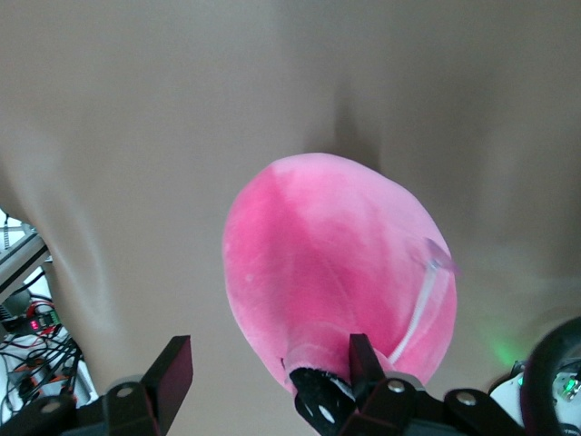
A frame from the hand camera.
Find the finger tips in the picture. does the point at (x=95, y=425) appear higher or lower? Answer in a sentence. In the picture, the point at (x=95, y=425) appears lower than the finger tips.
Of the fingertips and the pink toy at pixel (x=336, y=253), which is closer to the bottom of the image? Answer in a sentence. The fingertips are nearer the bottom of the image than the pink toy at pixel (x=336, y=253).
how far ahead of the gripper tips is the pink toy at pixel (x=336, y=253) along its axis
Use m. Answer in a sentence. The forward offset of the pink toy at pixel (x=336, y=253) from the gripper's fingertips along the approach axis is 0.025 m.
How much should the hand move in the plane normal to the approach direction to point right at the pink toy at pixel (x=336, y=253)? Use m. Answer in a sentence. The alignment correction needed for the pink toy at pixel (x=336, y=253) in the end effector's frame is 0.034 m right and 0.039 m up.
